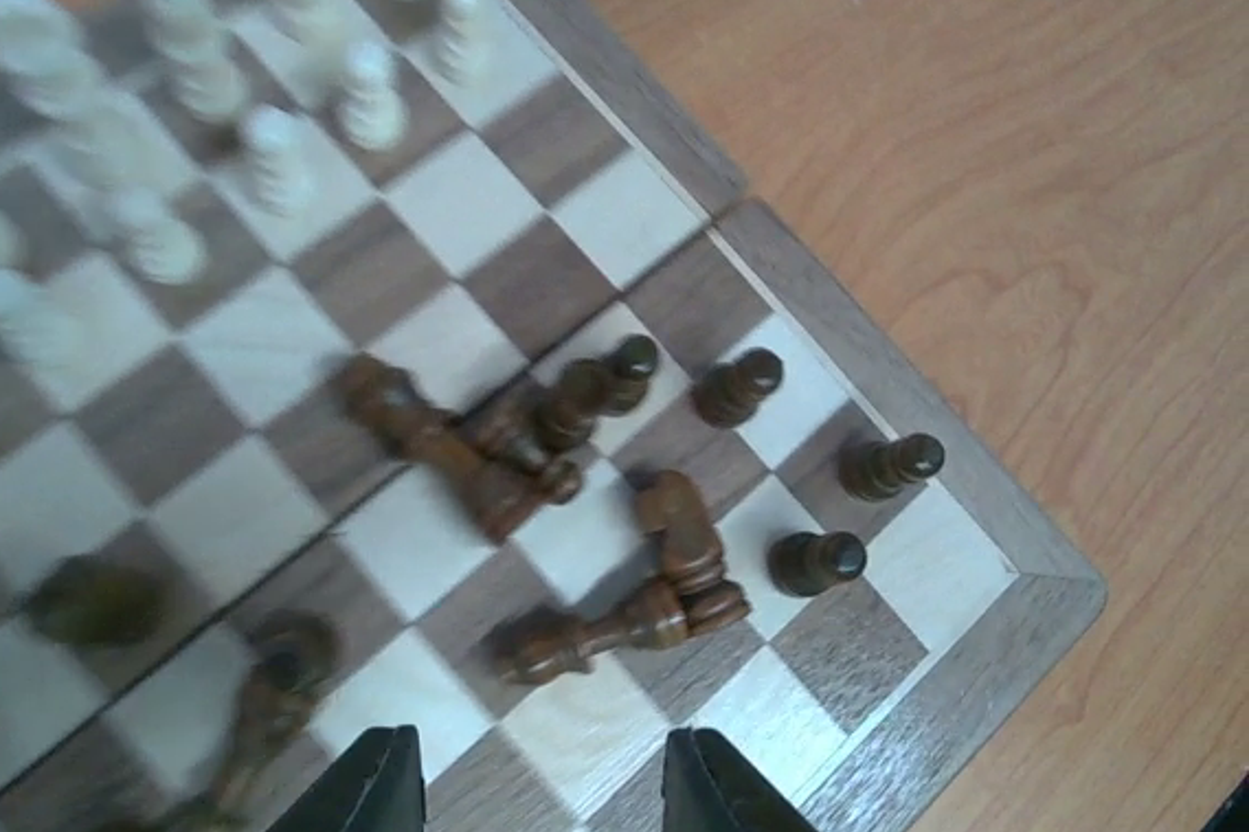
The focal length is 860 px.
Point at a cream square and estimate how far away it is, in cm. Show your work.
Pixel: (626, 216)
Edges: (596, 175), (660, 256)
Size in pixels = sqrt((660 - 596)^2 + (256 - 175)^2) = 103 px
Actual size: about 2.7 cm
Depth = focal length * actual size / size in pixels = 860 * 2.7 / 103 = 22.5 cm
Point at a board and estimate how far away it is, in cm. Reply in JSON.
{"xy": [554, 214], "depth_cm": 22.2}
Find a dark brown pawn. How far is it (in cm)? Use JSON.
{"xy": [729, 396], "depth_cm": 20.2}
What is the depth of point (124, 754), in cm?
18.3
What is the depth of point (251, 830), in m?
0.184
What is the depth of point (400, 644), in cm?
19.6
